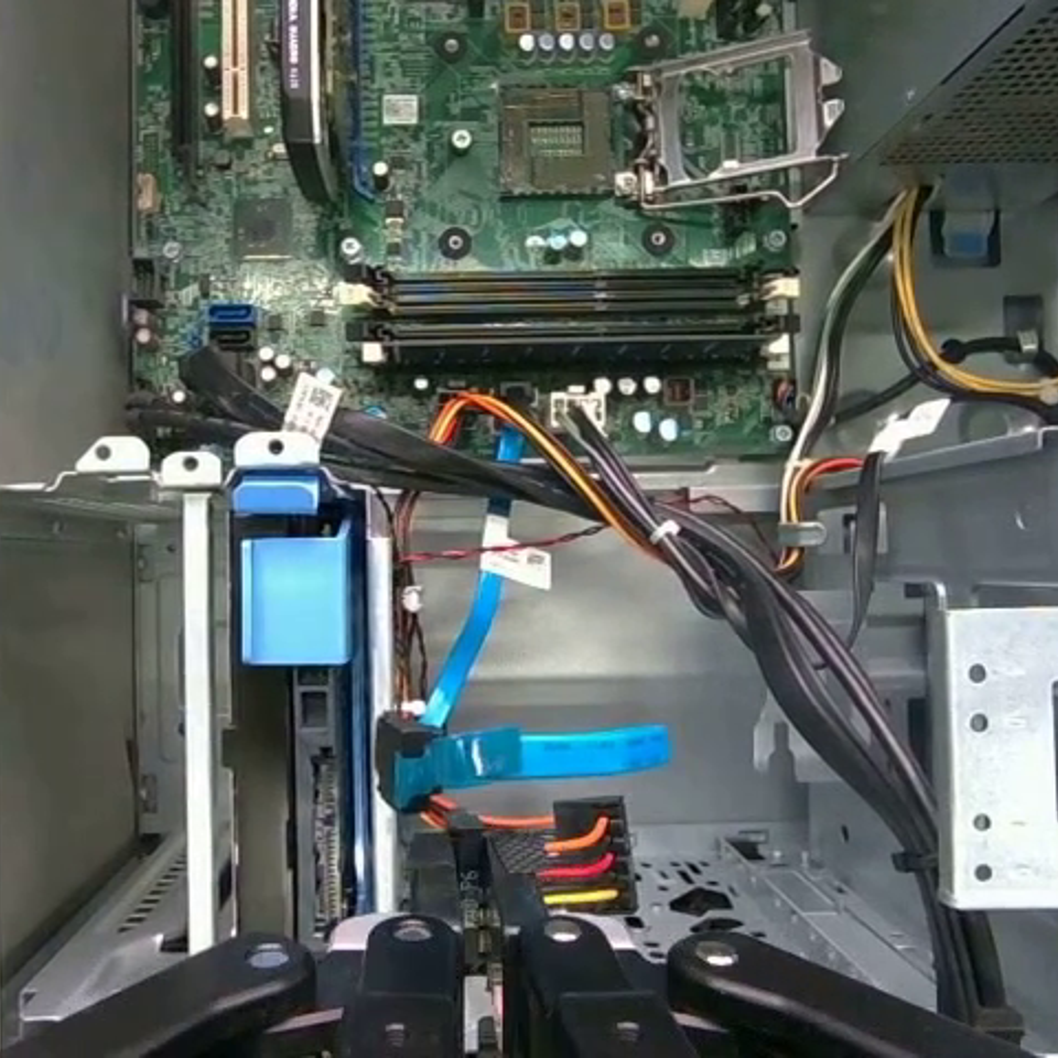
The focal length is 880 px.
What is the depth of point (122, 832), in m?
0.31
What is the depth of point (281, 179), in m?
0.33
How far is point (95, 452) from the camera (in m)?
0.18
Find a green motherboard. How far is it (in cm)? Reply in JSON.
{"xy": [481, 131], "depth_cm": 32.7}
